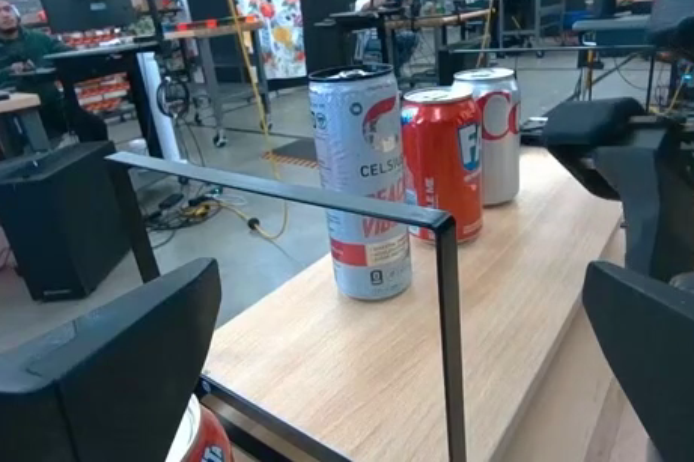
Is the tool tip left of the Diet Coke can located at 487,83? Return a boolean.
true
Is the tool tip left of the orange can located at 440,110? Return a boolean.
true
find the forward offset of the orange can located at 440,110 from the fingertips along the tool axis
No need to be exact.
0.28 meters.
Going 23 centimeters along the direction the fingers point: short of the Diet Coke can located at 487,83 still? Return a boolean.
true
